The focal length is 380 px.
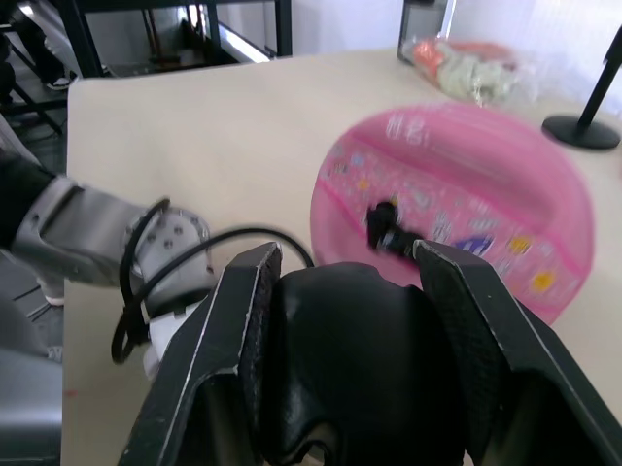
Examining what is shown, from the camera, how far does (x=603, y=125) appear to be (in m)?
0.560

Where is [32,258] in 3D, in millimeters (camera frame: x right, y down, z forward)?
(-188, 20, 250)

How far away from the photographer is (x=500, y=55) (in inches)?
26.63

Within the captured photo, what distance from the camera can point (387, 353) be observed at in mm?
67

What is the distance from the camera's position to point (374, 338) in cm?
6.9

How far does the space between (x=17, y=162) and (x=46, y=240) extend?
0.053 metres

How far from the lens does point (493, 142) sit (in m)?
0.211

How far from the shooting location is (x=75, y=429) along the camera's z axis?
0.237 metres

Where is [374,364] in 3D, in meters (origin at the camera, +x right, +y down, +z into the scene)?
(0.011, 0.024, 0.066)

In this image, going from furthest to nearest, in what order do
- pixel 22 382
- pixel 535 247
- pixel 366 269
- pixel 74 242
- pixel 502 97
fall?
pixel 502 97, pixel 22 382, pixel 74 242, pixel 535 247, pixel 366 269

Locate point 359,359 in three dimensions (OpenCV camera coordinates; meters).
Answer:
(0.008, 0.023, 0.066)

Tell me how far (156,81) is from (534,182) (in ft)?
2.377

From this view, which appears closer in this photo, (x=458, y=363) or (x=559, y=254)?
(x=458, y=363)

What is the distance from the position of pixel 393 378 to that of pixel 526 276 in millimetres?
169

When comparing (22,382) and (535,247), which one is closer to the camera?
(535,247)

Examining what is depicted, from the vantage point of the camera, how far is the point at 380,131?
0.865 feet

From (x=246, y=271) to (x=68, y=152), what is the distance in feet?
1.801

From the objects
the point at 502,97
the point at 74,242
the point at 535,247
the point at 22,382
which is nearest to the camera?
the point at 535,247

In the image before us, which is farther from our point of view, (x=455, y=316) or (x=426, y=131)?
(x=426, y=131)

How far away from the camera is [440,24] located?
0.756 m

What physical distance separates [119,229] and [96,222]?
0.015 meters

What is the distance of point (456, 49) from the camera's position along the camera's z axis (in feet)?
2.300

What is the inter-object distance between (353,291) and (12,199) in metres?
0.250
